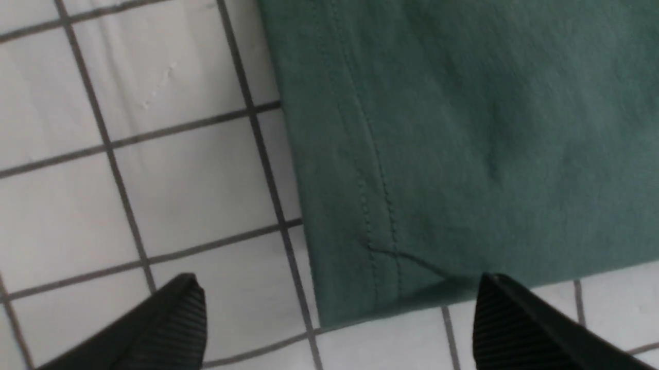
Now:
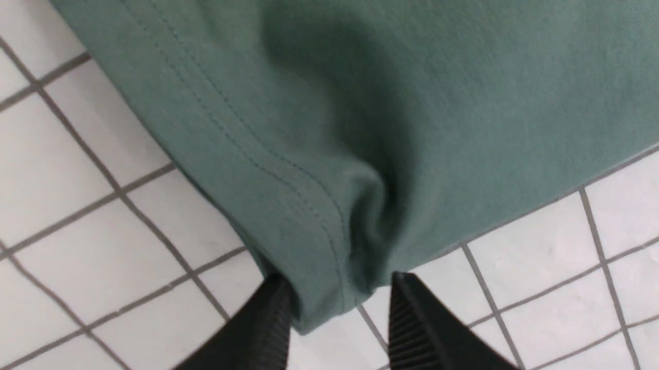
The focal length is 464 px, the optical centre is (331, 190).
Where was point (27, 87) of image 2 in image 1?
[134, 263]
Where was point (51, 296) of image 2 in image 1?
out of view
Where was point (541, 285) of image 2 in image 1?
out of view
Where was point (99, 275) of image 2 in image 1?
out of view
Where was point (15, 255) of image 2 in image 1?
out of view
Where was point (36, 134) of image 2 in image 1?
[124, 304]
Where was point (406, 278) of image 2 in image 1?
on the gripper
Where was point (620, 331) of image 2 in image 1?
out of view
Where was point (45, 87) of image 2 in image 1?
[150, 267]
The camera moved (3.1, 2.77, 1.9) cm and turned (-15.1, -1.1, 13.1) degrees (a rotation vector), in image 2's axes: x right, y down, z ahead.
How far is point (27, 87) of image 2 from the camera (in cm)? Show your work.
In image 1: (134, 263)
Lens distortion: small
Corrected for the turn = (134, 263) rotated by (15.1, 1.1, -13.1) degrees = (155, 182)
Disparity in x = 155 − 27 = 128 px
Pixels from centre = 155 − 331 = -176 px
Depth = (focal length × move right − pixels from centre × move ahead) / disparity = (464 × 3.1 − (-176) × 1.9) / 128 = (1438.4 − (-334.4)) / 128 = 1772.8 / 128 = 13.8 cm
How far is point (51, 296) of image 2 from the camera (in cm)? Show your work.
In image 1: out of view, so can't triangulate
Depth by eye ≈ 16.9 cm
